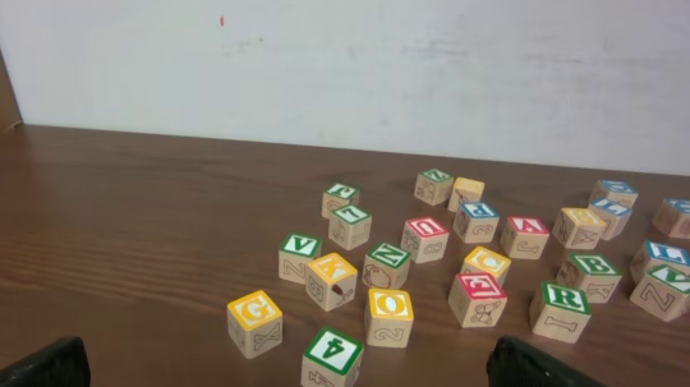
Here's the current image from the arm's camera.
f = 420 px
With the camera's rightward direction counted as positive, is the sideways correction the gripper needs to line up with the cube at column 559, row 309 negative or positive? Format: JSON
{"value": "positive"}
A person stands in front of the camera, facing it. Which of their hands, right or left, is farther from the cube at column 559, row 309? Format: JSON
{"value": "right"}
